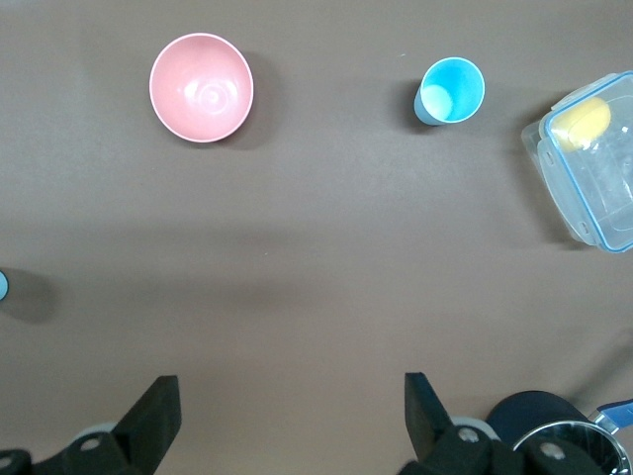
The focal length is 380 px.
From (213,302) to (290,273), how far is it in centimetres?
12.6

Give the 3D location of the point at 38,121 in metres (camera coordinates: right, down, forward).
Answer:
(-0.404, -0.170, 0.545)

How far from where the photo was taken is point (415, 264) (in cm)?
56.3

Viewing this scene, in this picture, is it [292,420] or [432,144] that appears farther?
[292,420]

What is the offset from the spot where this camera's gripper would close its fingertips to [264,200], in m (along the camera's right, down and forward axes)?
(-0.068, -0.116, 0.391)

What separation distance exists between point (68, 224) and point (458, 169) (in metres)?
0.58

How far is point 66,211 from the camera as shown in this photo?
562 mm

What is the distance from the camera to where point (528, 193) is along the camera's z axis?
0.55m

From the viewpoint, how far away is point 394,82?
0.53m

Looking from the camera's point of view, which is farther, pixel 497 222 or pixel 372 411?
pixel 372 411

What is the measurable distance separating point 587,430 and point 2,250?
2.878 ft

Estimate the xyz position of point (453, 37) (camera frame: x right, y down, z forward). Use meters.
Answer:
(0.184, -0.276, 0.519)

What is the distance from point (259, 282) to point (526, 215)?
402mm

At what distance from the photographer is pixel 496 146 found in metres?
0.54

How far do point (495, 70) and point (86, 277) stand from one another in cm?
66.5

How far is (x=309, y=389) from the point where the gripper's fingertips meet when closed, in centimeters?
46.4

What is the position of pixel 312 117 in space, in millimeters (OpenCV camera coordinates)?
(-10, -171, 538)

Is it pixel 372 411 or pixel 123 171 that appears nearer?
pixel 123 171

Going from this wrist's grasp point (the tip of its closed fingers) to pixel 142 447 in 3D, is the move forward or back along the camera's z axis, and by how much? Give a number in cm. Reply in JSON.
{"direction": "back", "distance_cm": 4.6}

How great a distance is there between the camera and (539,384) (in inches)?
23.07

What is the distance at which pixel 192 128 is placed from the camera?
0.53 meters

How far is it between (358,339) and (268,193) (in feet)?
0.84

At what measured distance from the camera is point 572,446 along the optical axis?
0.313 ft

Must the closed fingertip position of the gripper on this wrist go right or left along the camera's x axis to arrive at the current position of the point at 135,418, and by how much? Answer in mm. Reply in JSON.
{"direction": "left", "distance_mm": 45}

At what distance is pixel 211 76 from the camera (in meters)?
0.53
